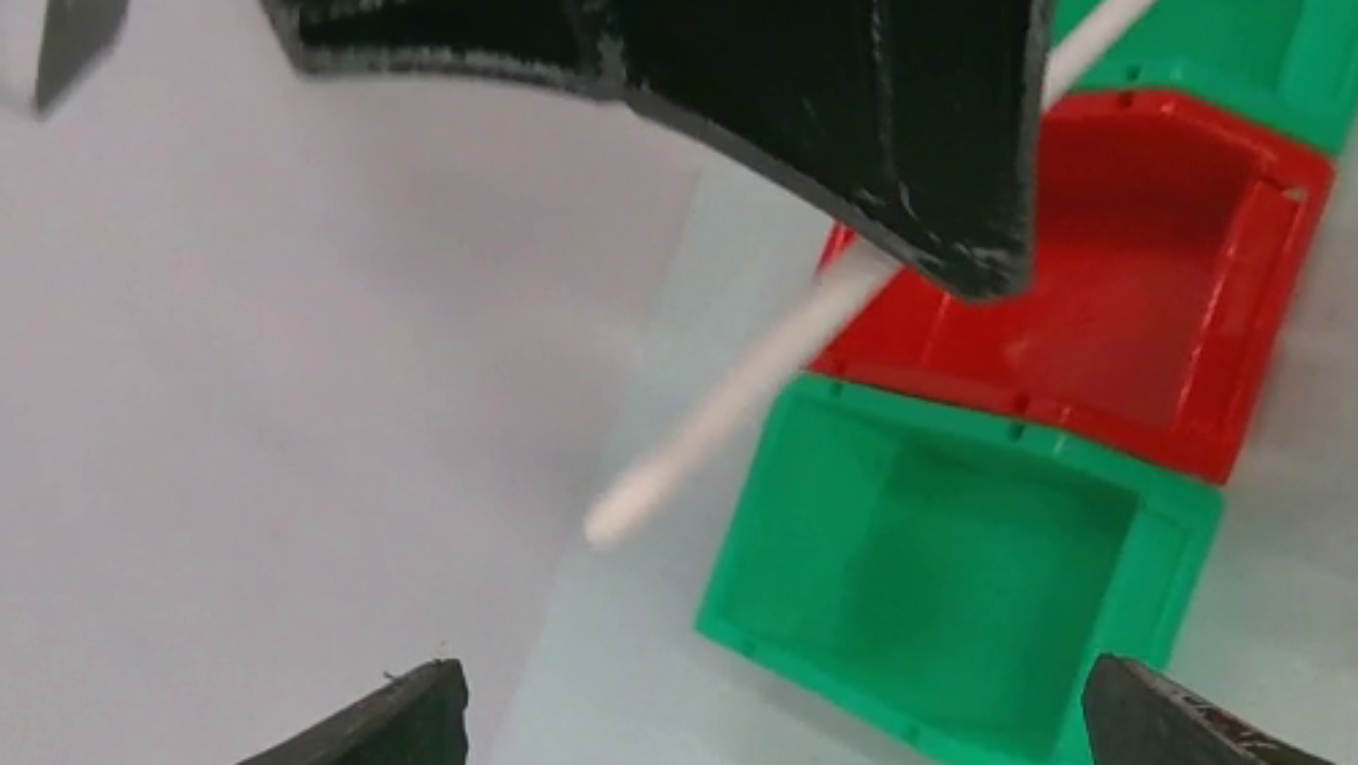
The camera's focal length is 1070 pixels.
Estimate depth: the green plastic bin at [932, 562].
48.4 cm
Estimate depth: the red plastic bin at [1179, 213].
42.3 cm
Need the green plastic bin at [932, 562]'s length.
19.0 cm
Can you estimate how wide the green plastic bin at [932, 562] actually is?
12.0 cm
